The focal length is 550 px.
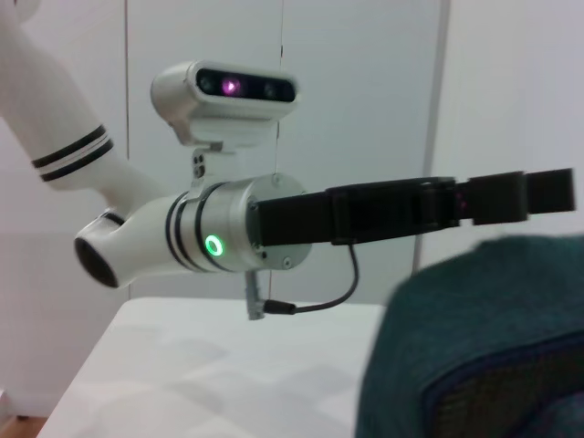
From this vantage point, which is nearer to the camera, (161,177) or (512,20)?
(512,20)

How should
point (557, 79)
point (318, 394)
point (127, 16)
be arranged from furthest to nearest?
point (127, 16)
point (557, 79)
point (318, 394)

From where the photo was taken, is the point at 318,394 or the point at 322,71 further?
the point at 322,71

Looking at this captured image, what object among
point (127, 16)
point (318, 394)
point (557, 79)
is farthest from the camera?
point (127, 16)

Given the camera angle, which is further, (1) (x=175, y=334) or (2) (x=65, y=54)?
(2) (x=65, y=54)

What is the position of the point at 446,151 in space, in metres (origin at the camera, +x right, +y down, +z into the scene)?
(0.272, -0.126, 1.017)

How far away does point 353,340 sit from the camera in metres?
0.615

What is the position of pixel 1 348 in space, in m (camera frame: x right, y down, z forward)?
(-0.708, 0.304, 1.330)

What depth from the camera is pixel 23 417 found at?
1.355 m

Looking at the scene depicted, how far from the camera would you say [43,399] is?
53.02 inches

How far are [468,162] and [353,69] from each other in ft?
1.009

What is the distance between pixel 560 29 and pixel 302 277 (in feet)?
2.303

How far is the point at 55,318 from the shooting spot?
1.306 metres

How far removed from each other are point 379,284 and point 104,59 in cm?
71.7

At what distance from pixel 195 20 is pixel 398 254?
618mm

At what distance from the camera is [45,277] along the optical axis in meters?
1.279

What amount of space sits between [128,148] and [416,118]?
0.579m

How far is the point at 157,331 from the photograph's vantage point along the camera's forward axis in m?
0.608

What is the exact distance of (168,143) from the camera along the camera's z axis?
1.119 metres

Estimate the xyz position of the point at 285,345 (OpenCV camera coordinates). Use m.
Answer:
(-0.014, 0.135, 0.598)

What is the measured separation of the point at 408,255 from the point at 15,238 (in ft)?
2.866

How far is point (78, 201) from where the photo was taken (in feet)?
4.043

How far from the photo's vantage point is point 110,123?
1105 millimetres
